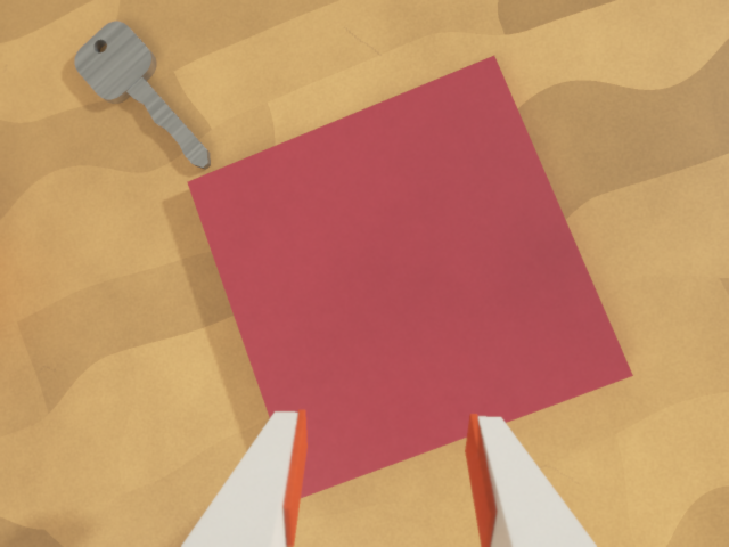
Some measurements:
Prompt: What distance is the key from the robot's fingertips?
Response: About 12.2 cm

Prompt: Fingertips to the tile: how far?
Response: About 4.6 cm

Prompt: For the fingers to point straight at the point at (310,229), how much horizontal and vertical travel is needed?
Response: Left: 2.0 cm, up: 1.8 cm

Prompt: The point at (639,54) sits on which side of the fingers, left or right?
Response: Right

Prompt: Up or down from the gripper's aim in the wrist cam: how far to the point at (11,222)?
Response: Up: 1.3 cm

